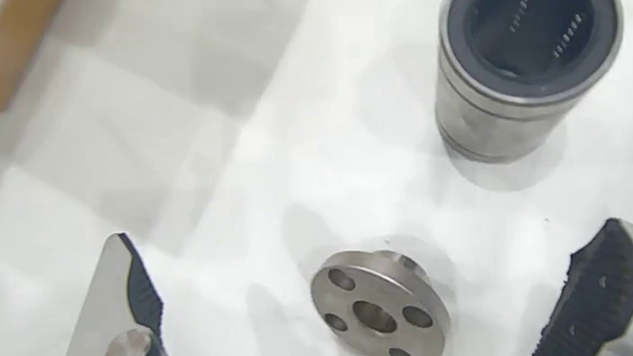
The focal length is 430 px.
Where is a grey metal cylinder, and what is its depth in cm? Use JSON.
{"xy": [533, 23], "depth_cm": 13.8}
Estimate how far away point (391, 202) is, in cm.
19.3
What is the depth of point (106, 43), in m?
0.229
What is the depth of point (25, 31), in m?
0.216
